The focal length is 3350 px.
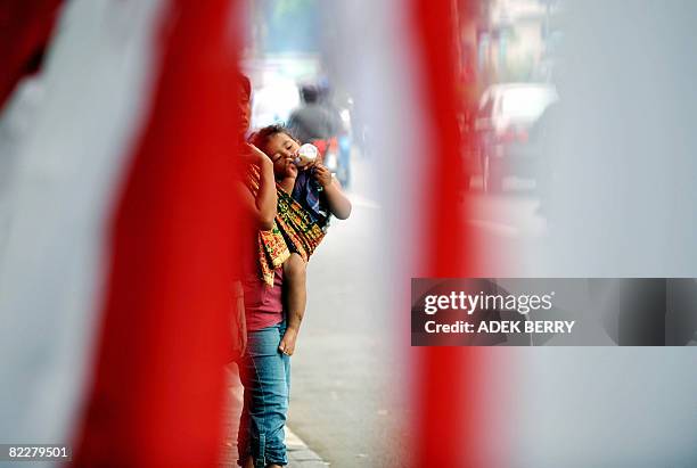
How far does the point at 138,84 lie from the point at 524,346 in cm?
136

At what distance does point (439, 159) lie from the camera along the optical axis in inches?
355

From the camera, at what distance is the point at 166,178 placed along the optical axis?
28.3 ft

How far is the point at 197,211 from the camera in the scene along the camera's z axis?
28.4 ft

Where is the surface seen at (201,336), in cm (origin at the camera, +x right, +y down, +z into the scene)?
(-38, 27, 870)

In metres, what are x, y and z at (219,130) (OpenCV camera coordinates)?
(-0.33, -0.27, 8.66)

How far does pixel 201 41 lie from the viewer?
8.63 meters

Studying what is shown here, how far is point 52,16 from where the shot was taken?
8.49 metres

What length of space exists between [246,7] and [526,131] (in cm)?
92

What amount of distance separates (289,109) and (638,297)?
1.15 meters

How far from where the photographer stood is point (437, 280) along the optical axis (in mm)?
8987

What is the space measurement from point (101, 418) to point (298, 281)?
669mm

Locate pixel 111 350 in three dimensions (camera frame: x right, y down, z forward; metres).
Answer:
(-0.61, 0.30, 8.62)

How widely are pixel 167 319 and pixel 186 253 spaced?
0.18m

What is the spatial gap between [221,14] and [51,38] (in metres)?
0.44

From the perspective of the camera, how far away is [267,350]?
8.82m

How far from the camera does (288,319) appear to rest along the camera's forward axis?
8.92m

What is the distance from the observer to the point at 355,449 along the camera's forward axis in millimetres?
9800
